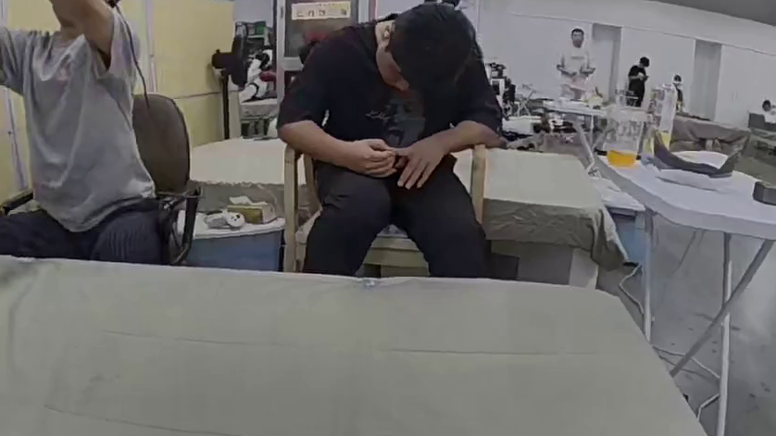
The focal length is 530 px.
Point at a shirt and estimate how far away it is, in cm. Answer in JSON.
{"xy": [340, 92], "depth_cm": 134.8}
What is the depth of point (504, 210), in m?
1.723
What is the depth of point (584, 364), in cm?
74.4
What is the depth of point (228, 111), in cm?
329.9
